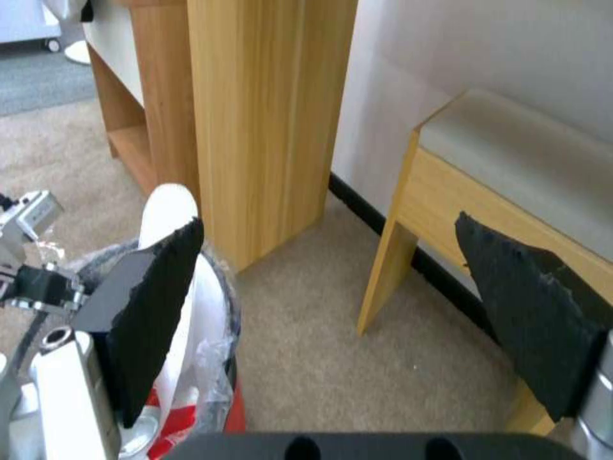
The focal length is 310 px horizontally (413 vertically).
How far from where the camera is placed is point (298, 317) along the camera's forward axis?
697 millimetres

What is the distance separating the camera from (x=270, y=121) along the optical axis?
2.054 ft

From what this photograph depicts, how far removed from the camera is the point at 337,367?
642 mm

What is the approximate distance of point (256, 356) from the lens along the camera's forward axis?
63.0 cm

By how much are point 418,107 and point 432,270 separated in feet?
1.058

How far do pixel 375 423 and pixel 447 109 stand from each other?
1.464 feet

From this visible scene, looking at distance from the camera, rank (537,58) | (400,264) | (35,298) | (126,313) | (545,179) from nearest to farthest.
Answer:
1. (126,313)
2. (35,298)
3. (545,179)
4. (537,58)
5. (400,264)

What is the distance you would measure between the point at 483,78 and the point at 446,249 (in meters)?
0.307

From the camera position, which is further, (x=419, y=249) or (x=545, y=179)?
(x=419, y=249)

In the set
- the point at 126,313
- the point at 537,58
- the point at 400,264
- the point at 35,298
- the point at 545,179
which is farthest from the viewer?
the point at 400,264

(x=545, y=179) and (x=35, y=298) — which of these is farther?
(x=545, y=179)

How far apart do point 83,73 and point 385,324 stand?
1402 millimetres

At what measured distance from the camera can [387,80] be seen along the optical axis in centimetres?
76.7

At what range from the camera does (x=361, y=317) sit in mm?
677

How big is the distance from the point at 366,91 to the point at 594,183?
1.706ft

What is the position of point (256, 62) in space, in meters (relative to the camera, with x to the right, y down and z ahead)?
(-0.091, -0.224, 0.544)

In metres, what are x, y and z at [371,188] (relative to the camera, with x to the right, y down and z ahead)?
(0.184, -0.097, 0.904)

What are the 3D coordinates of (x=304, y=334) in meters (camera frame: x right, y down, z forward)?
(-0.008, 0.166, 0.675)

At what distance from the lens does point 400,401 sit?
0.618 m

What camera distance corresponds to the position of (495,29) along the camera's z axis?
0.581 m

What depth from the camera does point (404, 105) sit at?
753 millimetres

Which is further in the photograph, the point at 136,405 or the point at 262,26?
the point at 262,26

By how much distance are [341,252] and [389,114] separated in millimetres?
296
